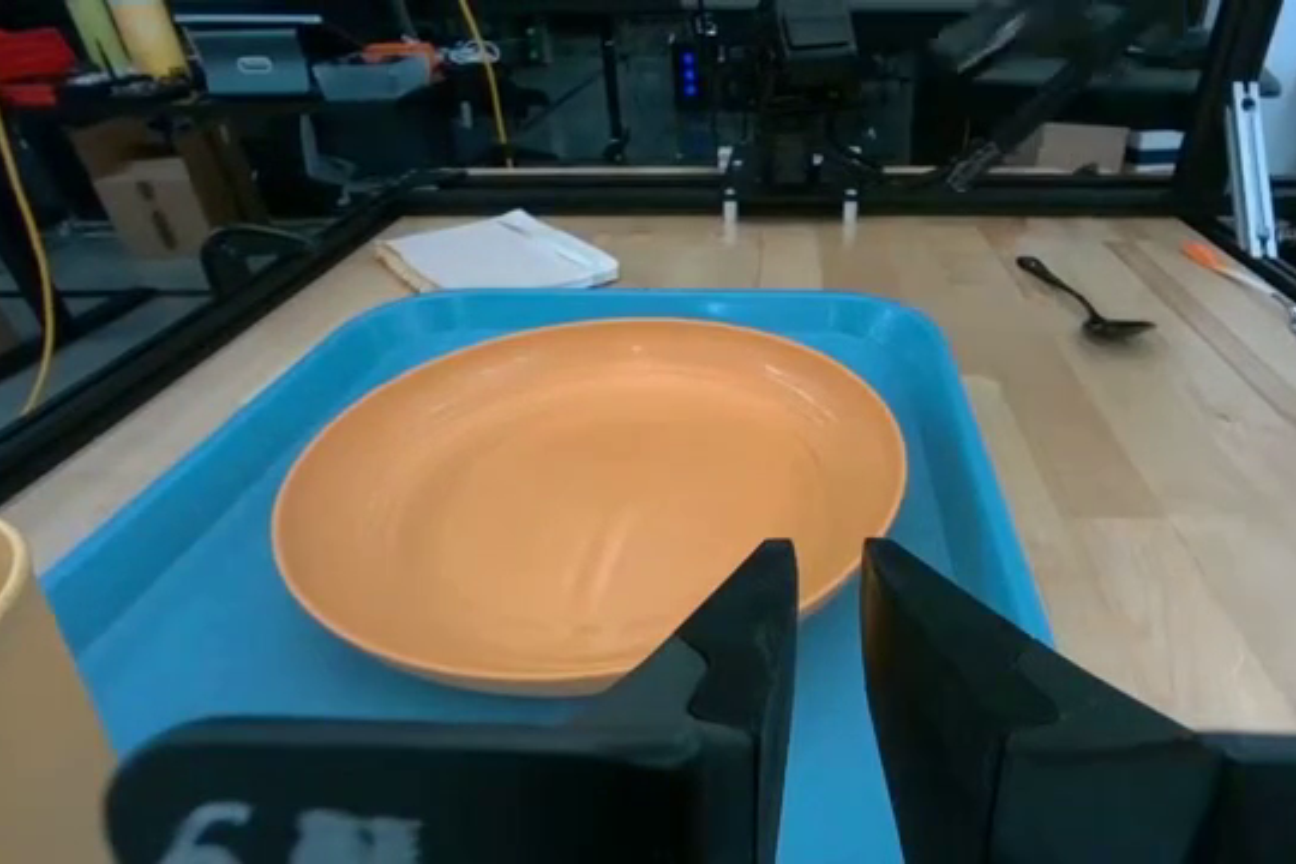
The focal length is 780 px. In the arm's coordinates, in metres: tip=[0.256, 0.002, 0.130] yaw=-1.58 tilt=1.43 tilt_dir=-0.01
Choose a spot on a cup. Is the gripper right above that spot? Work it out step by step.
Cup: at (44, 754)
Spot straight below the gripper: below the picture
Error right in the picture ≈ -0.154 m
Error up in the picture ≈ 0.021 m
Picture right, in the arm's axes = (cos(yaw), sin(yaw)) = (cos(-1.58), sin(-1.58)) = (-0.009, -1.000)
Picture up, in the arm's axes = (-sin(yaw), cos(yaw)) = (1.000, -0.009)
Move = error right × picture right + error up × picture up = -0.154 × (-0.009, -1.000) + 0.021 × (1.000, -0.009) = (0.022, 0.154) m
New position = tip + move = (0.256, 0.002) + (0.022, 0.154) = (0.278, 0.156) m
Distance to move = √(0.022² + 0.154²) = 0.156 m
Lined up (within 0.02 m)? 0.156 ≥ 0.02, so no
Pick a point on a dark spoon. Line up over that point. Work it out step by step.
Dark spoon: at (1100, 327)
Spot straight below the gripper: below the picture
Error right in the picture ≈ 0.211 m
Error up in the picture ≈ 0.385 m
Picture right, in the arm's axes = (cos(yaw), sin(yaw)) = (cos(-1.58), sin(-1.58)) = (-0.009, -1.000)
Picture up, in the arm's axes = (-sin(yaw), cos(yaw)) = (1.000, -0.009)
Move = error right × picture right + error up × picture up = 0.211 × (-0.009, -1.000) + 0.385 × (1.000, -0.009) = (0.383, -0.214) m
New position = tip + move = (0.256, 0.002) + (0.383, -0.214) = (0.639, -0.212) m
Distance to move = √(0.383² + (-0.214)²) = 0.439 m
Lined up already (within 0.02 m)? 0.439 ≥ 0.02, so no
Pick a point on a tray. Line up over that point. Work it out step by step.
Tray: at (195, 639)
Spot straight below the gripper: below the picture
Error right in the picture ≈ -0.214 m
Error up in the picture ≈ 0.127 m
Picture right, in the arm's axes = (cos(yaw), sin(yaw)) = (cos(-1.58), sin(-1.58)) = (-0.009, -1.000)
Picture up, in the arm's axes = (-sin(yaw), cos(yaw)) = (1.000, -0.009)
Move = error right × picture right + error up × picture up = -0.214 × (-0.009, -1.000) + 0.127 × (1.000, -0.009) = (0.129, 0.213) m
New position = tip + move = (0.256, 0.002) + (0.129, 0.213) = (0.385, 0.215) m
Distance to move = √(0.129² + 0.213²) = 0.249 m
Lined up already (within 0.02 m)? 0.249 ≥ 0.02, so no
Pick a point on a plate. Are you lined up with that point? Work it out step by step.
Plate: at (524, 505)
Spot straight below the gripper: below the picture
Error right in the picture ≈ -0.112 m
Error up in the picture ≈ 0.205 m
Picture right, in the arm's axes = (cos(yaw), sin(yaw)) = (cos(-1.58), sin(-1.58)) = (-0.009, -1.000)
Picture up, in the arm's axes = (-sin(yaw), cos(yaw)) = (1.000, -0.009)
Move = error right × picture right + error up × picture up = -0.112 × (-0.009, -1.000) + 0.205 × (1.000, -0.009) = (0.206, 0.110) m
New position = tip + move = (0.256, 0.002) + (0.206, 0.110) = (0.462, 0.112) m
Distance to move = √(0.206² + 0.110²) = 0.234 m
Lined up (within 0.02 m)? 0.234 ≥ 0.02, so no
